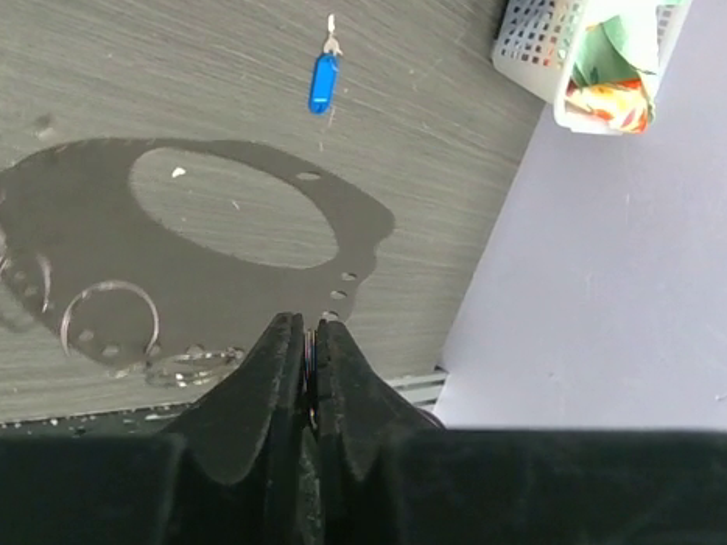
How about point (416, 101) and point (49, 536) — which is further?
point (416, 101)

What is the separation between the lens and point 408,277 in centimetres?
76.8

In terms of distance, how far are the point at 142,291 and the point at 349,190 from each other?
0.221 metres

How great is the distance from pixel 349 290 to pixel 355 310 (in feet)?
0.115

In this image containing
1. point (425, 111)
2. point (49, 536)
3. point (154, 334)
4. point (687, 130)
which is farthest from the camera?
point (687, 130)

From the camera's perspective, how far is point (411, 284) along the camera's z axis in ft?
2.555

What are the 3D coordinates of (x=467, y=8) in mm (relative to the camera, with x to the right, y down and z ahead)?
(99, -253, 644)

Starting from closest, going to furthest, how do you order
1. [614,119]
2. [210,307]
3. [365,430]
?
[365,430] < [210,307] < [614,119]

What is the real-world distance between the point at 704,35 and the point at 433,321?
458 millimetres

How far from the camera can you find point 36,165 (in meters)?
0.380

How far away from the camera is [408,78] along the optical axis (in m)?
0.618

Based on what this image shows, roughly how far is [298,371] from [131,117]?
354mm

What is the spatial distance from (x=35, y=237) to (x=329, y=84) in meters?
0.259

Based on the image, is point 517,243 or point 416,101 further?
point 517,243

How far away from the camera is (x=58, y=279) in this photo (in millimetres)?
422

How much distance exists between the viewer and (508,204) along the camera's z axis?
884mm

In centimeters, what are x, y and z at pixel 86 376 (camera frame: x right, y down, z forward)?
(-19.8, 7.4, 47.0)

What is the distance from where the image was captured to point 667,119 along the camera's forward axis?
80.9 cm

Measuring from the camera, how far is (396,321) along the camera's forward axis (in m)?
0.787

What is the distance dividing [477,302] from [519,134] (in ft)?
0.757

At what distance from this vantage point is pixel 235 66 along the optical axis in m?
0.461

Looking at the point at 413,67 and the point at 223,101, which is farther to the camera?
the point at 413,67

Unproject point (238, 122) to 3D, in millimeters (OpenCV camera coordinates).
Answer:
(-92, -110, 485)
